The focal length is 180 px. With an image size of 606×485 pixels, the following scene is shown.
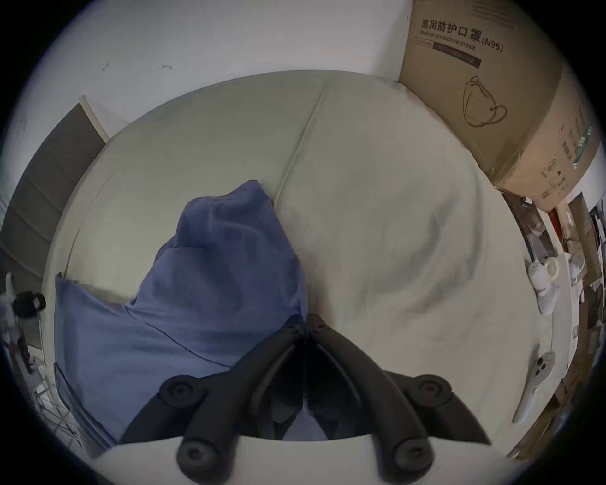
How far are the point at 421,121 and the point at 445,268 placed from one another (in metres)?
0.332

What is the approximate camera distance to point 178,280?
0.408ft

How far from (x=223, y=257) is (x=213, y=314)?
4.7 cm

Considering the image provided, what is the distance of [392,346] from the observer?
119mm

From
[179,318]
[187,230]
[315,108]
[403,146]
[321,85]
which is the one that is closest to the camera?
[179,318]

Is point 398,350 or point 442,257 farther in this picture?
point 442,257

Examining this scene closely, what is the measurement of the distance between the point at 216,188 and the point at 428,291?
0.251m

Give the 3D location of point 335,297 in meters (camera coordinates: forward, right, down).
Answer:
(0.138, 0.026, 0.044)

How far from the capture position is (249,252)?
0.459 feet

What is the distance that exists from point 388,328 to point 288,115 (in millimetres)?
335

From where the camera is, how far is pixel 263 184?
0.190m

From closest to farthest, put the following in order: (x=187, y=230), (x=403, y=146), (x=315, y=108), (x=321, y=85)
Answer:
1. (x=187, y=230)
2. (x=403, y=146)
3. (x=315, y=108)
4. (x=321, y=85)

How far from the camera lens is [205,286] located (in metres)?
0.126

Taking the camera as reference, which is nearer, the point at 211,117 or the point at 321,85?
the point at 211,117

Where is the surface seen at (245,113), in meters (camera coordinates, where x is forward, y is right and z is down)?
(0.276, -0.111, -0.249)

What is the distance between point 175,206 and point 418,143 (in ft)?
1.235

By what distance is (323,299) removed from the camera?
13.8 cm

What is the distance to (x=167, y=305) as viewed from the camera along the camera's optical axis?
118 millimetres

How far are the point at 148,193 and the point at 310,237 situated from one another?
0.259 meters

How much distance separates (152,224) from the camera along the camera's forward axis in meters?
0.178

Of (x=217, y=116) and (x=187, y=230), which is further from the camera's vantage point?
(x=217, y=116)

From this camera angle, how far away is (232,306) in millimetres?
126

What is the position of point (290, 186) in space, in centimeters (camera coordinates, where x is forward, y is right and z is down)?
(18.7, -1.3, -6.1)
